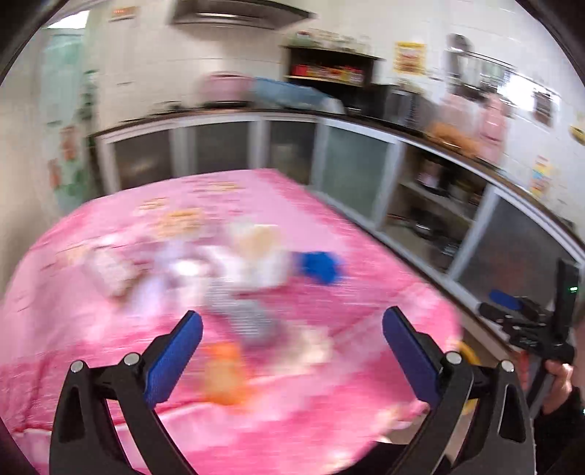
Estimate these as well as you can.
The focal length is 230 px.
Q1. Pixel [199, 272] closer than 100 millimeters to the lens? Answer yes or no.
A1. No

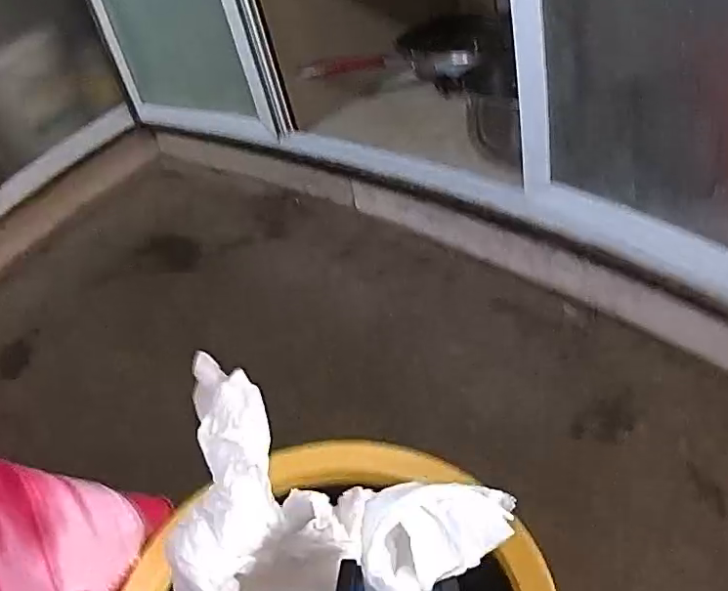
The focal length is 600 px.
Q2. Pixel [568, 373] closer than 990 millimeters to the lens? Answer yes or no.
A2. Yes

